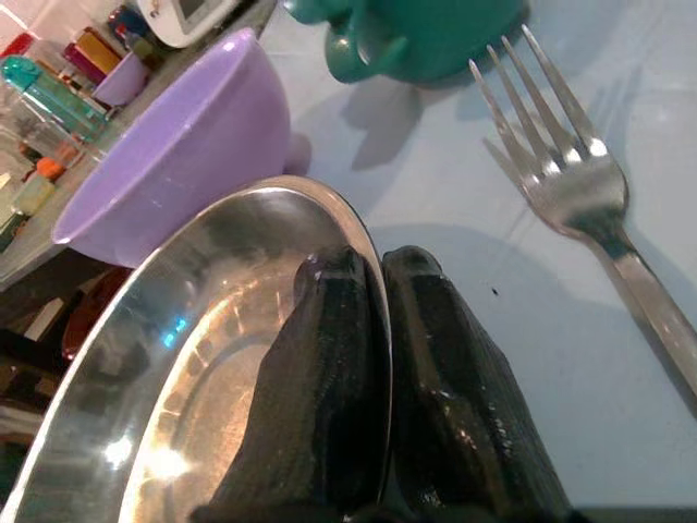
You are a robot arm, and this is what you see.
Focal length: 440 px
How far back from the lens is the spot at x=653, y=469? A rough figure will do. Answer in a sentence.

That's 73 millimeters.

How do the spot at x=25, y=345 and the metal fork located at x=577, y=180 compare, which is closer to the camera? Answer in a sentence.

That's the metal fork located at x=577, y=180.

Please estimate how far the metal fork located at x=577, y=180 lies from the spot at x=48, y=422. A rough figure will do. Tell me briefly.

Close to 201 millimeters.

depth from camera for the spot at x=562, y=320
A rough figure will do. Tell me briefly.

Roughly 95 millimeters from the viewpoint.

Please tell me whether the spot at x=590, y=147 or the spot at x=48, y=422 is farther from the camera. Answer in a sentence.

The spot at x=48, y=422 is more distant.

